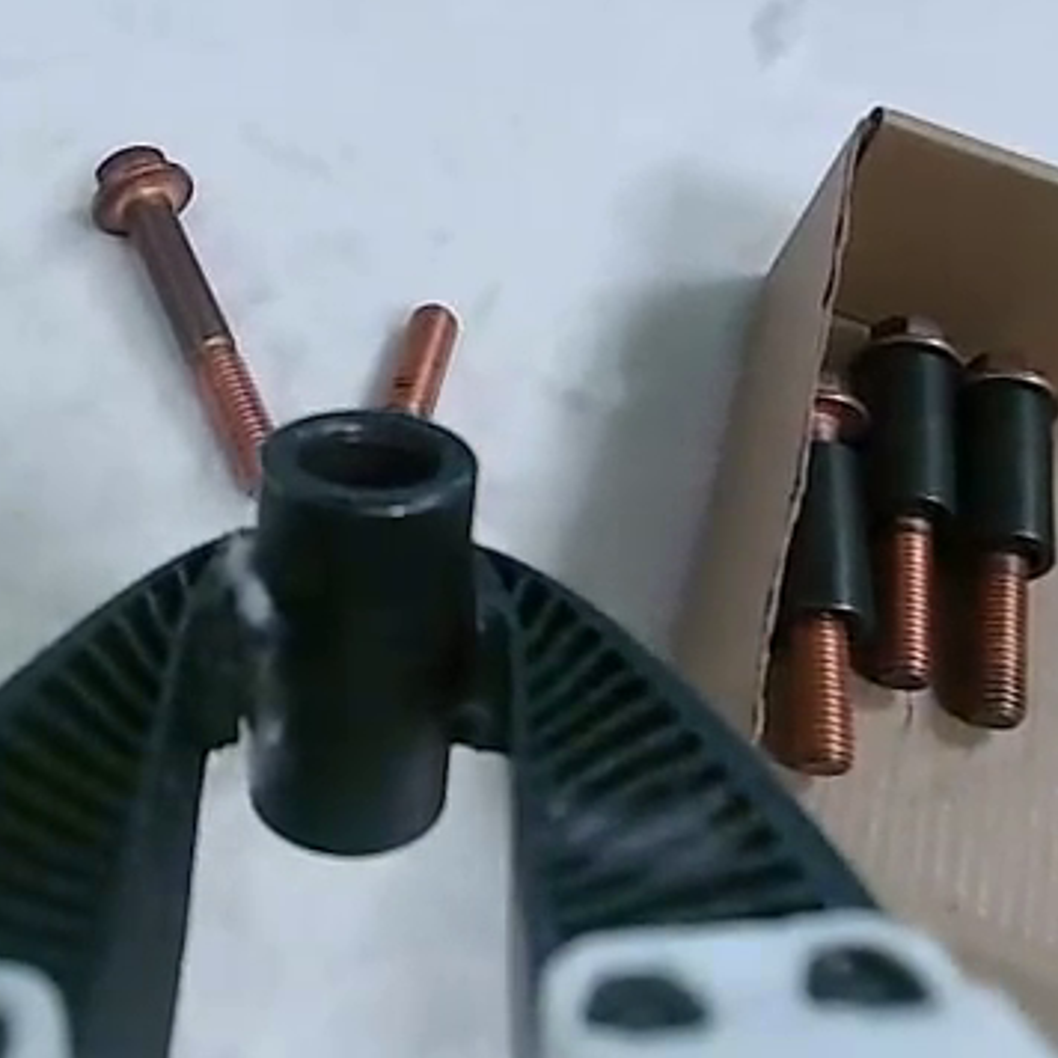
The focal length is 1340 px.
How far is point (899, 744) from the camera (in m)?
0.229
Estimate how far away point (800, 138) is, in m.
0.314
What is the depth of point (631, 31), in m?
0.328
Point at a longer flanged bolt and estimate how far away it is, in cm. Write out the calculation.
Location: (904, 372)
Edges: (869, 503), (955, 503)
Apparent size = 955 − 869 = 86 px
Actual size ≈ 1.5 cm
Distance = focal length × actual size ÷ apparent size = 1340 × 1.5 ÷ 86 = 23.4 cm
